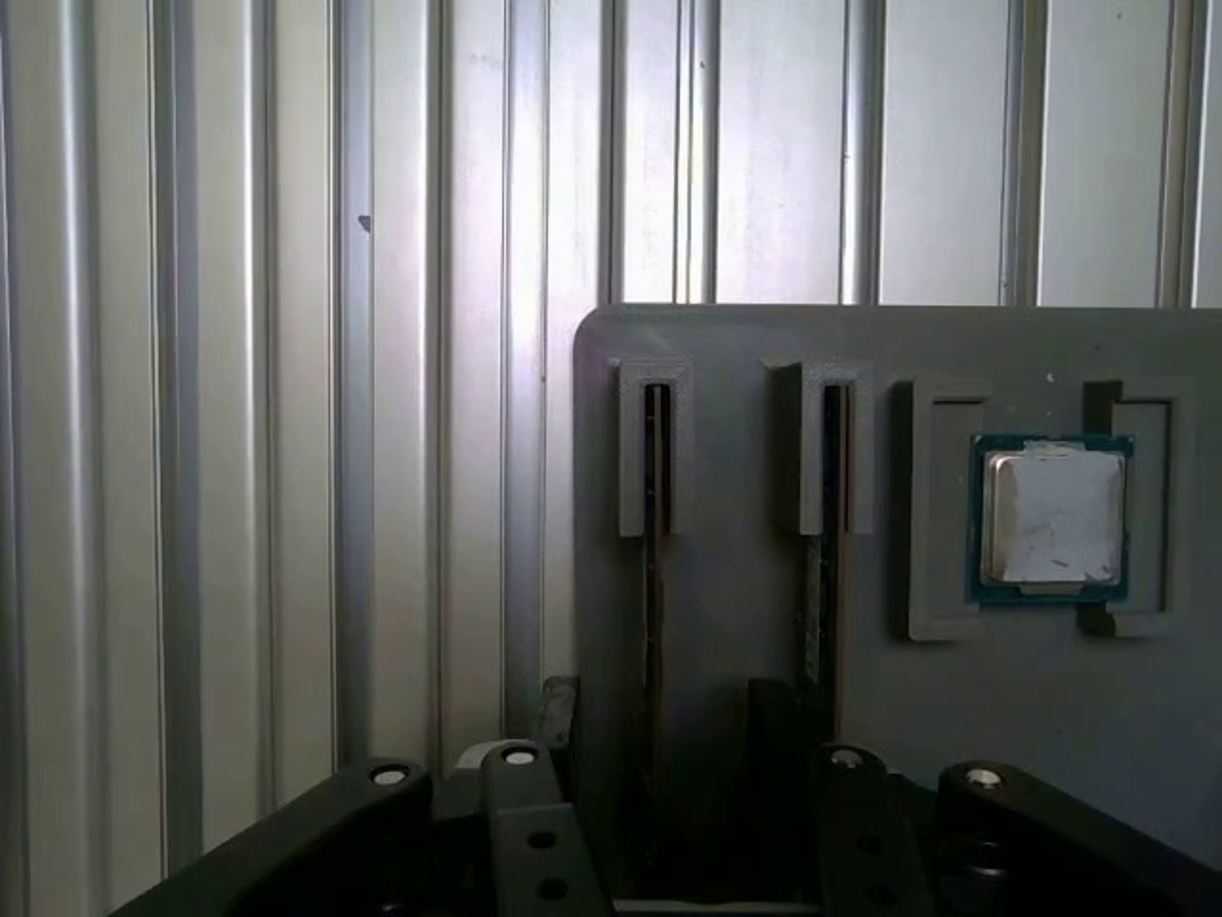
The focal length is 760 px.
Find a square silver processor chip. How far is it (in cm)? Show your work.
Position in the image: (1054, 495)
Edges: (1051, 591), (1056, 442)
Size in the image = sqrt((1056 - 1051)^2 + (591 - 442)^2) = 149 px
Physical size: about 3.3 cm
Depth = focal length * physical size / size in the image = 760 * 3.3 / 149 = 16.8 cm
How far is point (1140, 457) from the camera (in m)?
0.17
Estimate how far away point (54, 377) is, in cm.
17.1
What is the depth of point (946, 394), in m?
0.16
